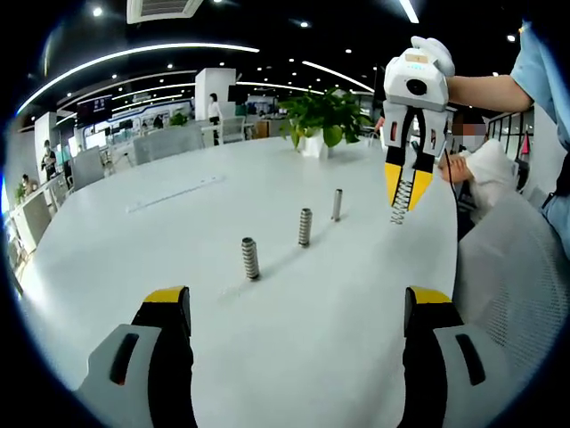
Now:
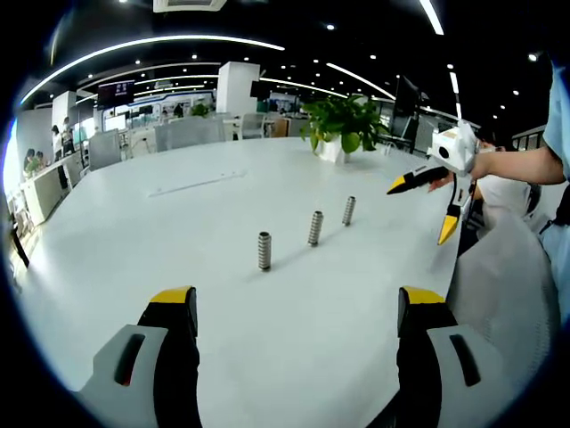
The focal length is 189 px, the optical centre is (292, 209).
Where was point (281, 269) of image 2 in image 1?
[272, 276]
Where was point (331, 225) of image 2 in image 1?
[320, 222]
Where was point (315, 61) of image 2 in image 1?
[291, 60]
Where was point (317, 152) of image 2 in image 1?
[299, 148]
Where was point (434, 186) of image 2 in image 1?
moved
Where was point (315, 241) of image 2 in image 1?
[306, 241]
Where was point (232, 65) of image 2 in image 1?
[208, 71]
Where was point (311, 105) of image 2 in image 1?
[289, 102]
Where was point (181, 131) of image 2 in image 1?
[161, 142]
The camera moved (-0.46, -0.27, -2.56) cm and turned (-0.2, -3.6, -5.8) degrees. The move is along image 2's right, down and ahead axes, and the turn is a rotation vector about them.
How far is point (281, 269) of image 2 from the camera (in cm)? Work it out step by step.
Same point in image 1: (272, 276)
Lens distortion: small
Without the rotation = (272, 276) rotated by (0.2, 3.6, 5.8) degrees = (277, 273)
Parallax in x = 277 − 281 = -4 px, too small to triangulate
Estimated depth ≈ 24.9 cm
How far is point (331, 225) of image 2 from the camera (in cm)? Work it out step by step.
Same point in image 1: (320, 222)
Lens distortion: small
Without the rotation = (320, 222) rotated by (0.2, 3.6, 5.8) degrees = (331, 225)
Parallax in x = 331 − 331 = 0 px, too small to triangulate
Estimated depth ≈ 35.5 cm
